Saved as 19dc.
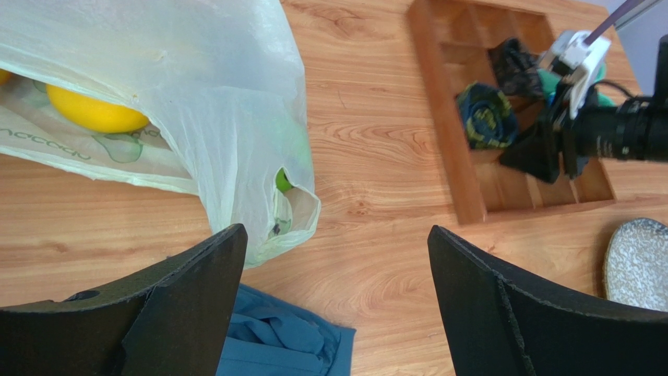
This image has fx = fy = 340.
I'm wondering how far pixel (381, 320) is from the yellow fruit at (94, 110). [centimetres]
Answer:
35
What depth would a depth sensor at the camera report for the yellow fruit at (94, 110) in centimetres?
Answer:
29
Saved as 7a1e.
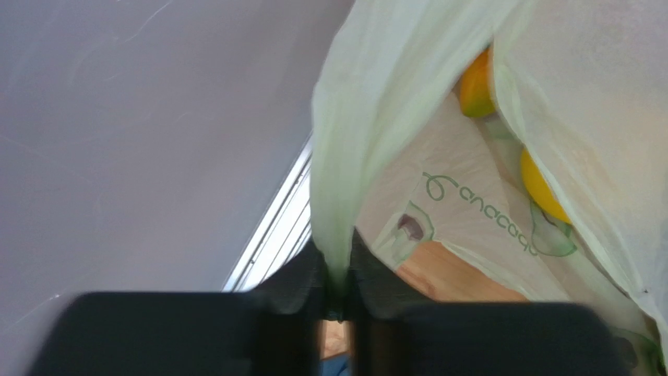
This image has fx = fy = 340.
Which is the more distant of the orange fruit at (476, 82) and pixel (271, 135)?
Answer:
pixel (271, 135)
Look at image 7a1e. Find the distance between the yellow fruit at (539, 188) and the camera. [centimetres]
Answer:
25
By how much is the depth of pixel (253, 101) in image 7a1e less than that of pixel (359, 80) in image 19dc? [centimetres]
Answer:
15
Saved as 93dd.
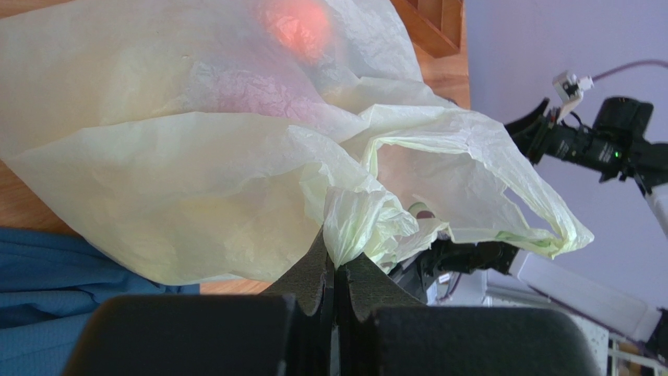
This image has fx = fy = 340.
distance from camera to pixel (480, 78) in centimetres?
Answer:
81
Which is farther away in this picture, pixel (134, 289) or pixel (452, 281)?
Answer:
pixel (452, 281)
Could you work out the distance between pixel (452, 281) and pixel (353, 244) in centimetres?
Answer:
71
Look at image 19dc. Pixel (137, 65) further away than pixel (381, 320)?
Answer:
Nope.
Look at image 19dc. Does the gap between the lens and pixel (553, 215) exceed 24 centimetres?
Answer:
Yep.
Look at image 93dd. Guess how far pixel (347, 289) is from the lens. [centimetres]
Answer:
8
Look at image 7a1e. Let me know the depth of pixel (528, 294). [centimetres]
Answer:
26
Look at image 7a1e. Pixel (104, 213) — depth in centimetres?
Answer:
35
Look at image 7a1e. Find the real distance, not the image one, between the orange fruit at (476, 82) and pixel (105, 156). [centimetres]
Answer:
36
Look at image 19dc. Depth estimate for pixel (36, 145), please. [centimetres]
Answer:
27
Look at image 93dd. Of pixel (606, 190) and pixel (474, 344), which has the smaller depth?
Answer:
pixel (474, 344)
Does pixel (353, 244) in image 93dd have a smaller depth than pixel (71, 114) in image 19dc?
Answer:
Yep.
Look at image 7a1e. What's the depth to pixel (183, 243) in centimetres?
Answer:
34
